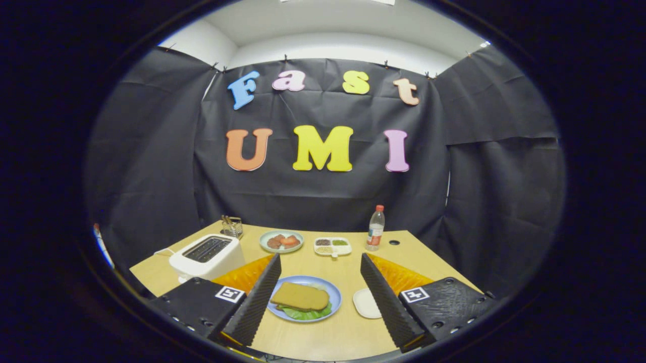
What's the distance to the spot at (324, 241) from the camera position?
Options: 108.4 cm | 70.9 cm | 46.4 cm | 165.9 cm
70.9 cm
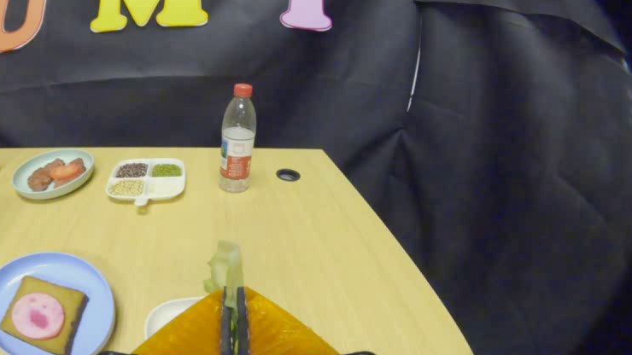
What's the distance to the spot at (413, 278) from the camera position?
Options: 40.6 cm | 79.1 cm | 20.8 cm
40.6 cm
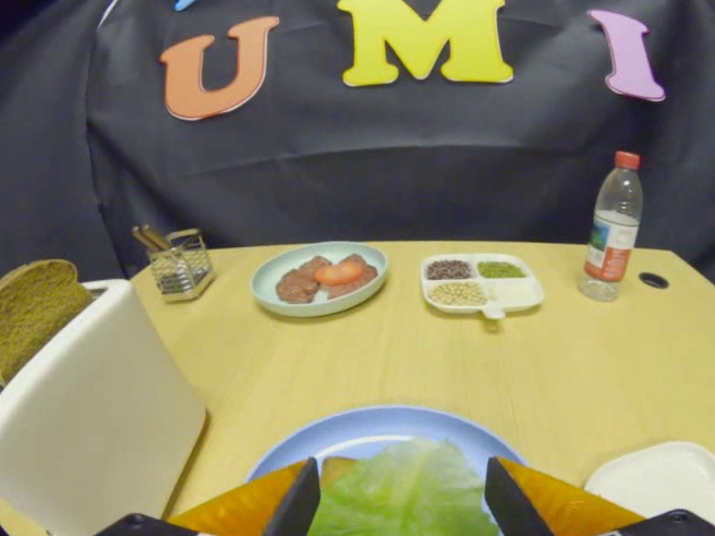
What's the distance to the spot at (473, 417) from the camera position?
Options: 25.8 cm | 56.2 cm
25.8 cm
